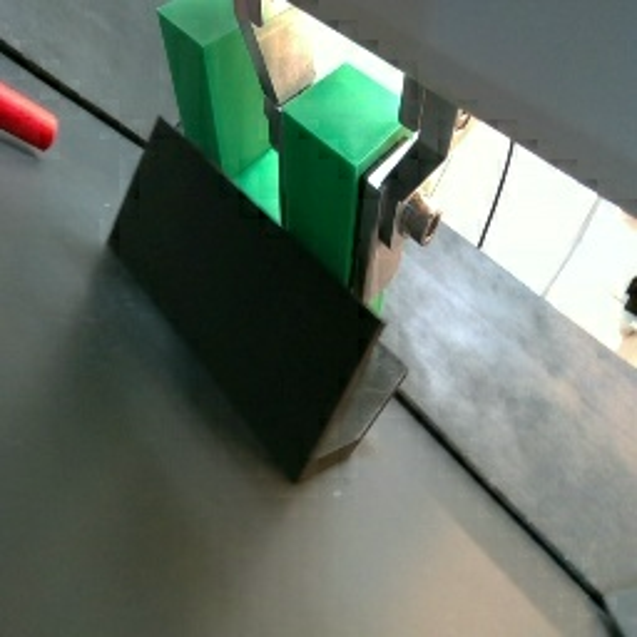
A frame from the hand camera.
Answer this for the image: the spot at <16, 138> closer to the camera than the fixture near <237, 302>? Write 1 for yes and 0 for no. 0
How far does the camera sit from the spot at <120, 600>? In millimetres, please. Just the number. 63
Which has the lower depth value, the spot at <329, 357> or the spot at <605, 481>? spot at <329, 357>
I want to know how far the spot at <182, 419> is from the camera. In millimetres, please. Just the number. 113
